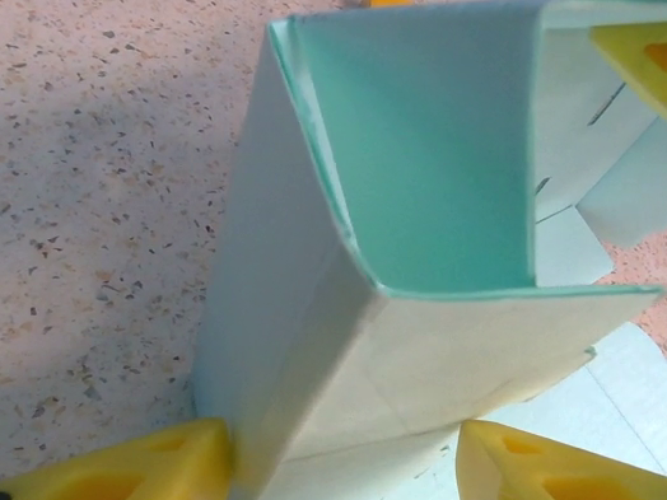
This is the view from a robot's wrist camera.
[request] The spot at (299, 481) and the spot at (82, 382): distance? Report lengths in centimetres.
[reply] 6.7 cm
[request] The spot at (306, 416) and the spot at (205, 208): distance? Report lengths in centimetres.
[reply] 11.4 cm
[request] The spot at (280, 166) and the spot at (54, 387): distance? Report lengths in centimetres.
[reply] 9.5 cm
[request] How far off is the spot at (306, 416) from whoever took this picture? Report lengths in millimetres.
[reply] 69 mm
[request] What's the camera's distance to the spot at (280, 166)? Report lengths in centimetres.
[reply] 6.8 cm
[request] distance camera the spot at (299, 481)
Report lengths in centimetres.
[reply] 9.2 cm
